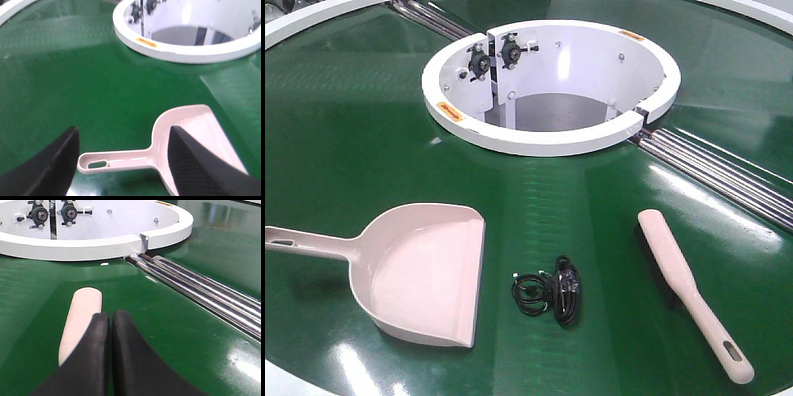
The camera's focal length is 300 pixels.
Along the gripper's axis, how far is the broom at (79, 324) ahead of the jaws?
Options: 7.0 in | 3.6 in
7.0 in
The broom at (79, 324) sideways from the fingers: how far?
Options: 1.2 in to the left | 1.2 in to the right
1.2 in to the left
